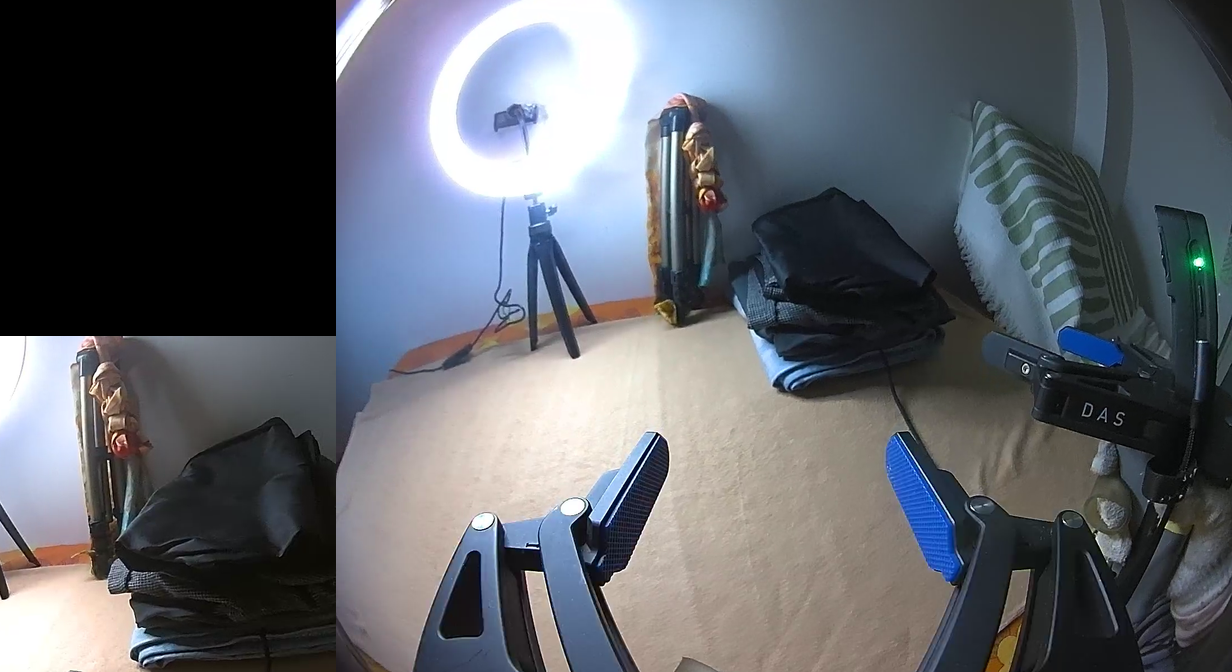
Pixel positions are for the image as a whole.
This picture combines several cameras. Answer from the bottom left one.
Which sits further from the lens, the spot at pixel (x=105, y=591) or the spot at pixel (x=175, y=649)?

The spot at pixel (x=105, y=591).

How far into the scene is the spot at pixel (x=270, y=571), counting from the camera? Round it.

11 inches.

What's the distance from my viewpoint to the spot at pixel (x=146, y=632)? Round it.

13 inches.

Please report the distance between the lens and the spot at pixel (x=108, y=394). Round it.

18 inches.

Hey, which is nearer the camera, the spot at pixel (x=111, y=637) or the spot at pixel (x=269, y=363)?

The spot at pixel (x=111, y=637).

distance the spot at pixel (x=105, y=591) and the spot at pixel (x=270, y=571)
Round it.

10 inches.

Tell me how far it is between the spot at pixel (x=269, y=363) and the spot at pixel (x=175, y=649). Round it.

15 inches.

